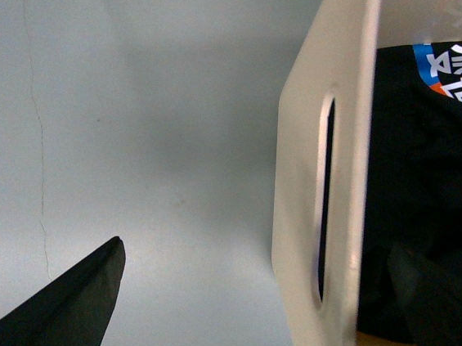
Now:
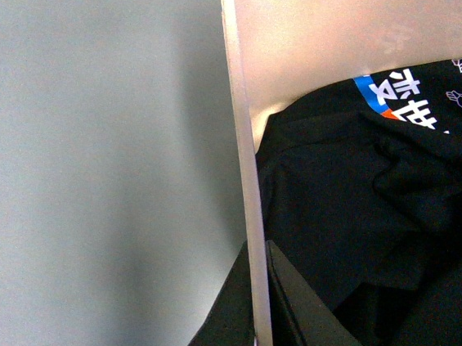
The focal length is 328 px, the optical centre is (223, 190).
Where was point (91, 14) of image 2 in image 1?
out of view
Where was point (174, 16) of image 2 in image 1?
out of view
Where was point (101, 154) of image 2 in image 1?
out of view
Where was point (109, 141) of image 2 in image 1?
out of view
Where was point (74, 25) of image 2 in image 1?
out of view
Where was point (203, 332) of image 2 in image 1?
on the gripper
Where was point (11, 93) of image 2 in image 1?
out of view
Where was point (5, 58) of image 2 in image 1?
out of view
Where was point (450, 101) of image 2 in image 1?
out of view
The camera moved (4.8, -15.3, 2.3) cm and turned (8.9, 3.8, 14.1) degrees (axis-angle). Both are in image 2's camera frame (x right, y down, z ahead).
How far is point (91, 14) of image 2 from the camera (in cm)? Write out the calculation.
Match in image 1: out of view, so can't triangulate
Estimated depth ≈ 30.7 cm
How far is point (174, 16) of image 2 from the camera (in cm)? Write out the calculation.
Match in image 1: out of view, so can't triangulate
Estimated depth ≈ 30.7 cm
